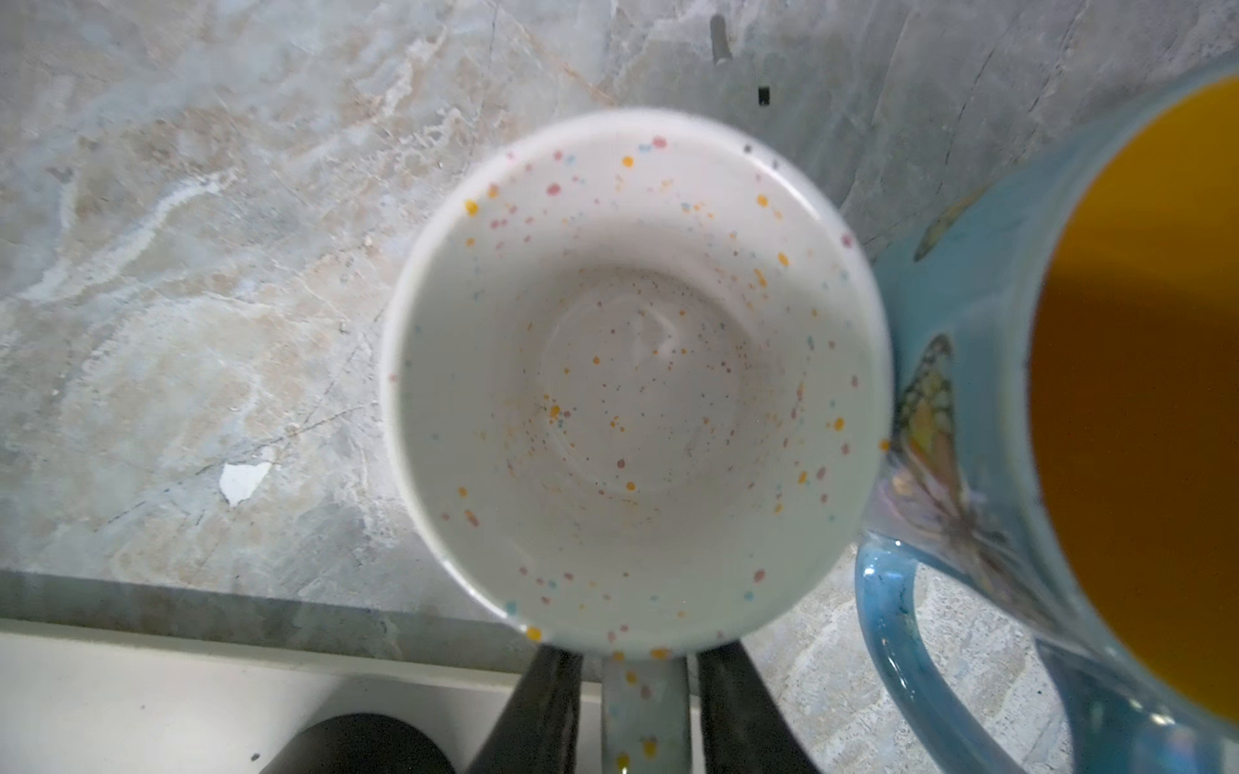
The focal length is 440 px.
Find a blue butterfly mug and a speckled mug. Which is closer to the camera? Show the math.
Blue butterfly mug: at (965, 504), depth ≈ 6.5 cm
Speckled mug: at (634, 393), depth ≈ 14.3 cm
Compare the depths: 6.5 < 14.3
Answer: blue butterfly mug
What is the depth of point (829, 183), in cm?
17.1
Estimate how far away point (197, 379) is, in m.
0.17
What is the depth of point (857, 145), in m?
0.17
